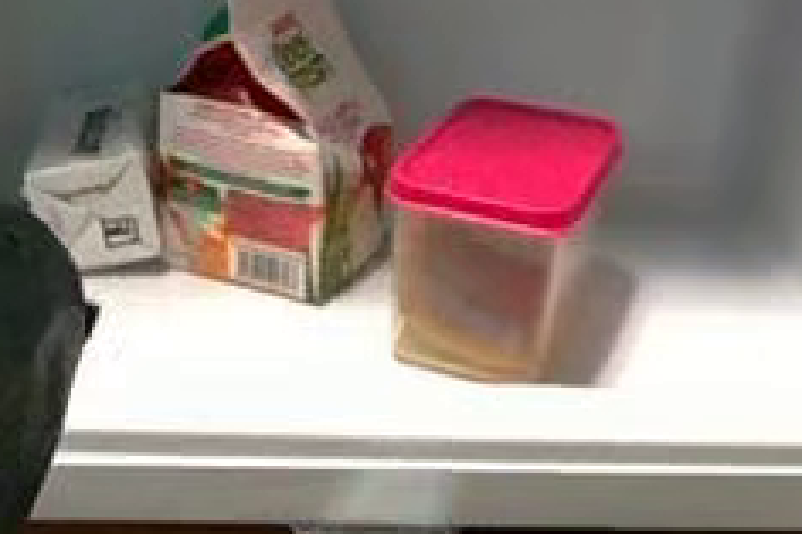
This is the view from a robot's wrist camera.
Q1. How broad is the pink-lidded tub at column 497, row 236? Answer in a sentence.
A1. The pink-lidded tub at column 497, row 236 has a width of 65 mm.

Q2. The length of the pink-lidded tub at column 497, row 236 is what? Answer in a sentence.
A2. A ruler laid along the pink-lidded tub at column 497, row 236 would read about 101 mm.

Q3. What is the distance between the camera and the smaller box at column 96, row 181? Answer in a sentence.
A3. The smaller box at column 96, row 181 sits 489 mm from the camera.

Q4. Estimate the true distance between the small carton at column 270, row 175 and the pink-lidded tub at column 497, row 236. Answer in a sentence.
A4. The pink-lidded tub at column 497, row 236 lies at a distance from the small carton at column 270, row 175 of about 89 mm.

